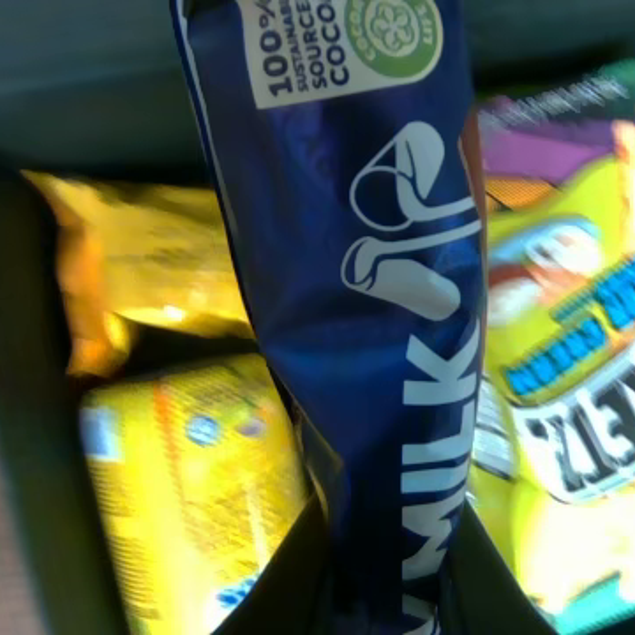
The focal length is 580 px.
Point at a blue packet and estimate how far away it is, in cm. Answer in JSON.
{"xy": [330, 78], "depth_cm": 5.5}
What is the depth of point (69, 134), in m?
0.143
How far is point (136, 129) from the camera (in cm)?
14.8
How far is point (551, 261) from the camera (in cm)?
14.1
